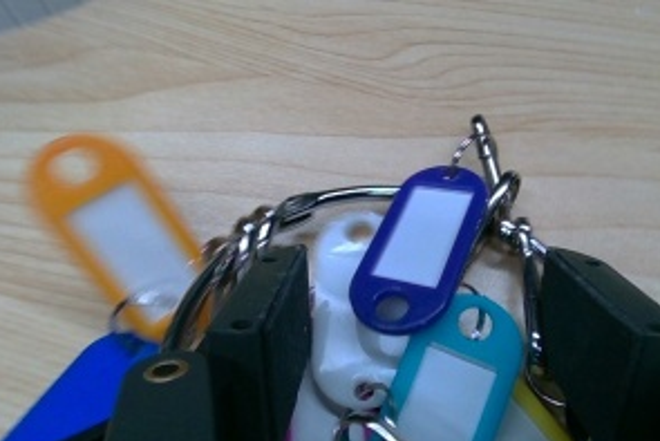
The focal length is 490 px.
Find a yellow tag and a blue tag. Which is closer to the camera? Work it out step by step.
Yellow tag: pixel (106, 209), depth ≈ 12.6 cm
Blue tag: pixel (406, 280), depth ≈ 10.1 cm
Depths: 10.1 < 12.6
Closer to the camera: blue tag
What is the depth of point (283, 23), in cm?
15.9
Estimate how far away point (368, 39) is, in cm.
15.5
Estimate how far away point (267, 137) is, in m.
0.137
